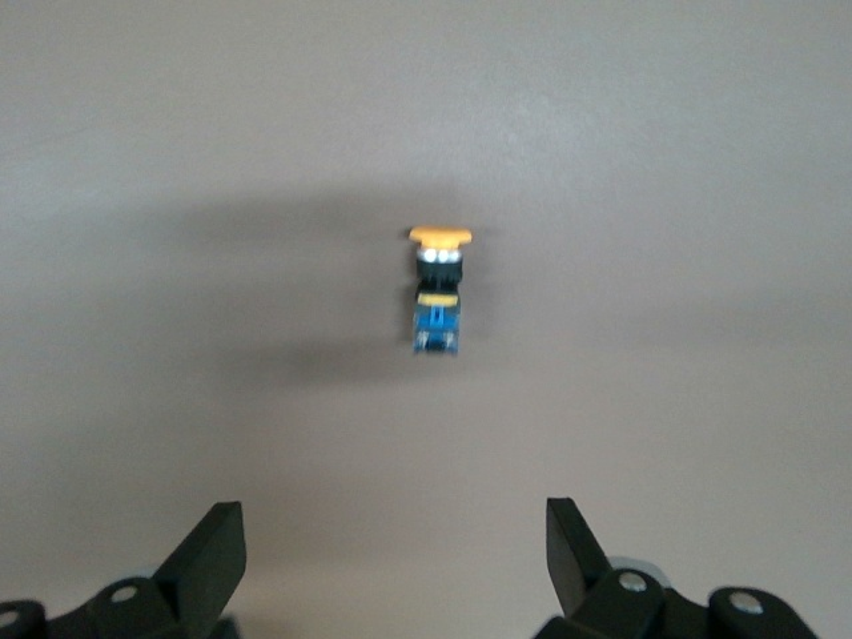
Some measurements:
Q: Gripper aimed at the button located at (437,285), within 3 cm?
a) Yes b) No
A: b
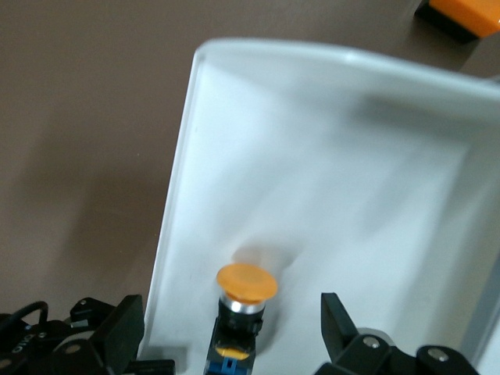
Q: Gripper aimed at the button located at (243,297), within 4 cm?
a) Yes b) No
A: a
